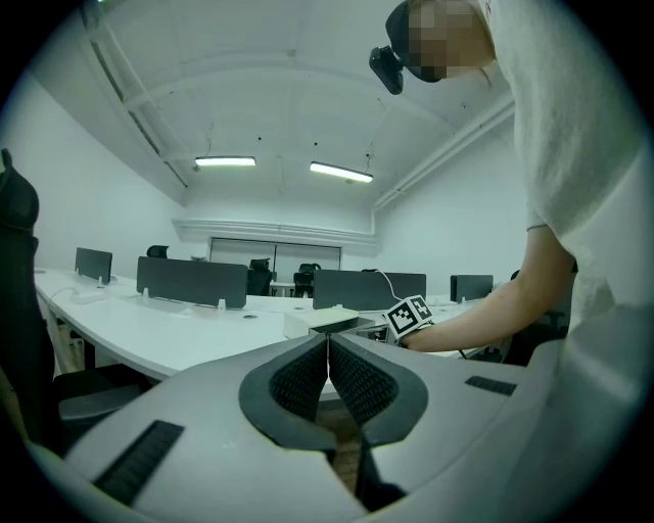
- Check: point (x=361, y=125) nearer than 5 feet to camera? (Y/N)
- N.
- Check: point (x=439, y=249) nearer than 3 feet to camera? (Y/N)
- N.
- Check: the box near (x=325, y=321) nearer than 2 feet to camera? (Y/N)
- Y.
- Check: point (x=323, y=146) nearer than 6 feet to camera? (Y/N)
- N.
